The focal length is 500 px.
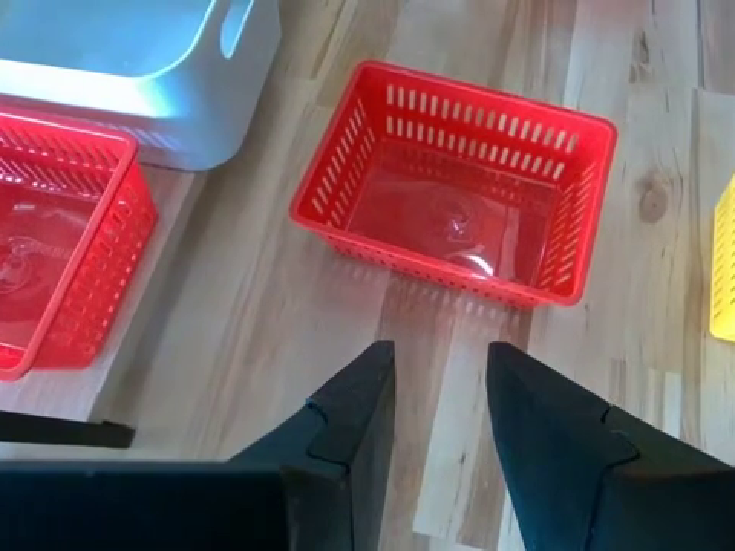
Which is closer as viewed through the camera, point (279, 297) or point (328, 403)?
point (328, 403)

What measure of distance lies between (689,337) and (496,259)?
12.1cm

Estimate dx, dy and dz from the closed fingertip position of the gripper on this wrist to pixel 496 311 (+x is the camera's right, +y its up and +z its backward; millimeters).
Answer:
(58, -1, -181)

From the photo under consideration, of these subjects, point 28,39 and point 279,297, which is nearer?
point 279,297

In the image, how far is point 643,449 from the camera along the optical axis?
0.194ft

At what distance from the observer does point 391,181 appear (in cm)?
32.6

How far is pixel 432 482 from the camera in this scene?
26.2 cm

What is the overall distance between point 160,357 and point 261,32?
0.194 metres

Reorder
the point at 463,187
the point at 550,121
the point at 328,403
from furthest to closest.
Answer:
the point at 463,187 > the point at 550,121 > the point at 328,403

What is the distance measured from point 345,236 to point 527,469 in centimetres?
19.2

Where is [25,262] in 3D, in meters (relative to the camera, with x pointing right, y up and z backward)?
(-0.193, 0.007, -0.294)

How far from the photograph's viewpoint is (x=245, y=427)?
0.915 feet

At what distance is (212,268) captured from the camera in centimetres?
31.4

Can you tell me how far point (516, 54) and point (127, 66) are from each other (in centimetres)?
27.5

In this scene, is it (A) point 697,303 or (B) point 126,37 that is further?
(B) point 126,37

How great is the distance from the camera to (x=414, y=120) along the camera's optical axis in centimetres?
31.4

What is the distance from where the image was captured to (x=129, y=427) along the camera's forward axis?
0.923 feet

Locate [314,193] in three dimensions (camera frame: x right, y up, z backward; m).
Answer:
(-0.028, 0.044, -0.272)

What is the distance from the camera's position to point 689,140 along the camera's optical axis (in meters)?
0.326

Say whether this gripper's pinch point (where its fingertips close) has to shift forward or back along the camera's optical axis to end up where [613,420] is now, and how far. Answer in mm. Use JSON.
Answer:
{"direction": "back", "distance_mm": 41}

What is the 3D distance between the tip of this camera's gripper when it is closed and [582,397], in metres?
0.036

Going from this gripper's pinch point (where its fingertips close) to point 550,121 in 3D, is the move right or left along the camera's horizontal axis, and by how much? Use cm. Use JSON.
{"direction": "right", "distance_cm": 8.7}

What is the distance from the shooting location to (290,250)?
0.315 m

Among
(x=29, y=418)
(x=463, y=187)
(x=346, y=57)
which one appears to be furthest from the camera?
(x=346, y=57)

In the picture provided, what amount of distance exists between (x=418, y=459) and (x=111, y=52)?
0.343 meters

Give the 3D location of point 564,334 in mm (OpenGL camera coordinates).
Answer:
(115, -35, -282)

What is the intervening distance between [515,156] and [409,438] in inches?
7.22
